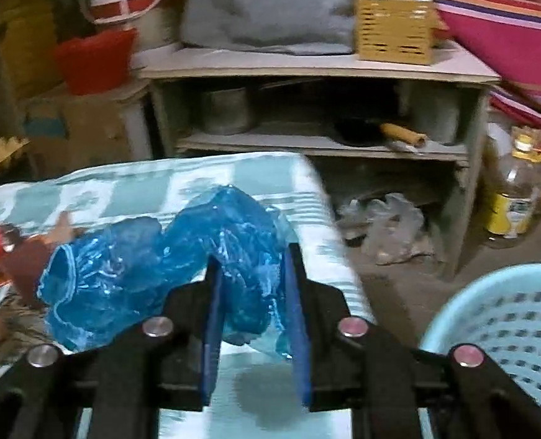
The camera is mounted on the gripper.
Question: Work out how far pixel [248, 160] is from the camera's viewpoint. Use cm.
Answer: 52.0 cm, roughly.

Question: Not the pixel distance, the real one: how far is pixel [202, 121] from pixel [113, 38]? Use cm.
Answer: Approximately 31.8 cm.

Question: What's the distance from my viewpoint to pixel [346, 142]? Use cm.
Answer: Roughly 84.5 cm from the viewpoint.

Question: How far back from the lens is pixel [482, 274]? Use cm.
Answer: Roughly 95.3 cm from the viewpoint.

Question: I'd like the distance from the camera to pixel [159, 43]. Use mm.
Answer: I'd say 950 mm.

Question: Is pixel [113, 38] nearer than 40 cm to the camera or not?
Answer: Nope

